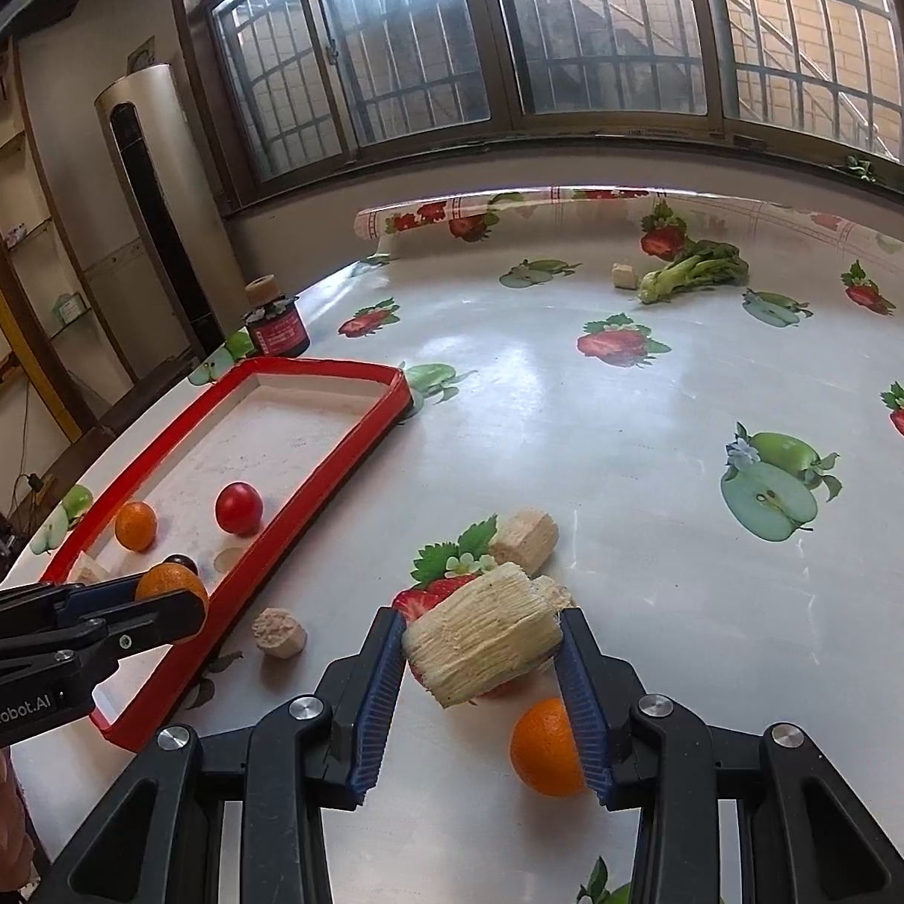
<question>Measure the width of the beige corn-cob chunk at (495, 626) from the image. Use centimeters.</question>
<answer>Approximately 3.7 cm</answer>
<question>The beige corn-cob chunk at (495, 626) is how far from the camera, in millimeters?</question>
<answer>Approximately 112 mm</answer>
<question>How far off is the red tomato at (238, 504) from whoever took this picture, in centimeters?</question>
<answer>Approximately 25.3 cm</answer>
